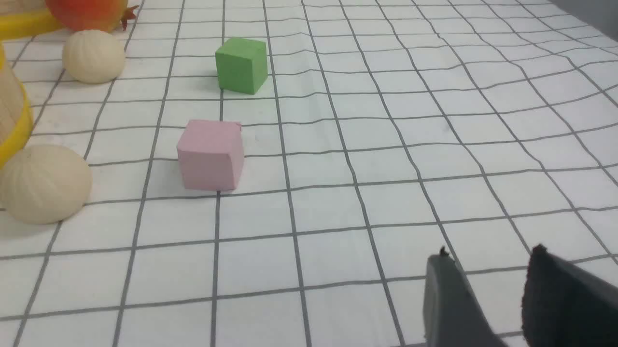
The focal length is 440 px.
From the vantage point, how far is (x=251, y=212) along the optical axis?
1.051 ft

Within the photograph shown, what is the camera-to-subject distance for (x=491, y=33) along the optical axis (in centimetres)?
56.9

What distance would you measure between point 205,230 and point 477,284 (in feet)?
0.61

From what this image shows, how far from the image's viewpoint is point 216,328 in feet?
0.83

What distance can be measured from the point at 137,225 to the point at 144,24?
13.32 inches

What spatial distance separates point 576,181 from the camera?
0.36 meters

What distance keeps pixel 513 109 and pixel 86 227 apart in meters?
0.39

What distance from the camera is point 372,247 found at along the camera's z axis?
11.85 inches

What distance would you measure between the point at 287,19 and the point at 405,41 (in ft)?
0.51

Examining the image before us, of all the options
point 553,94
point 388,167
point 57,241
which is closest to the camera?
point 57,241

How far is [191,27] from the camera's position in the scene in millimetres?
545

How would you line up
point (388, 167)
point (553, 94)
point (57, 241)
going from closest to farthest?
point (57, 241) → point (388, 167) → point (553, 94)

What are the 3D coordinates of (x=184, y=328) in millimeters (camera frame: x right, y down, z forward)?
(-76, 85, 252)

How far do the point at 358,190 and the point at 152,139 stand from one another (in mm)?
184

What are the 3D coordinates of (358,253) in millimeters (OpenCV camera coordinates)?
(28, 49, 297)

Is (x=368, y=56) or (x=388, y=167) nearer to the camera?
(x=388, y=167)

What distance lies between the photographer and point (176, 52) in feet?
1.63

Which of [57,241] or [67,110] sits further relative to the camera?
[67,110]

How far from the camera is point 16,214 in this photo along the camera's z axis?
0.29m

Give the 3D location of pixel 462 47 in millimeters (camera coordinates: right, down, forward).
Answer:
(176, -164, 538)

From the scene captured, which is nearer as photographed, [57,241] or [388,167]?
[57,241]

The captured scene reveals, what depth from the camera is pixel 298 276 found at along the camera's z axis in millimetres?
281

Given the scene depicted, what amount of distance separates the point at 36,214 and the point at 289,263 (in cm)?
16.8
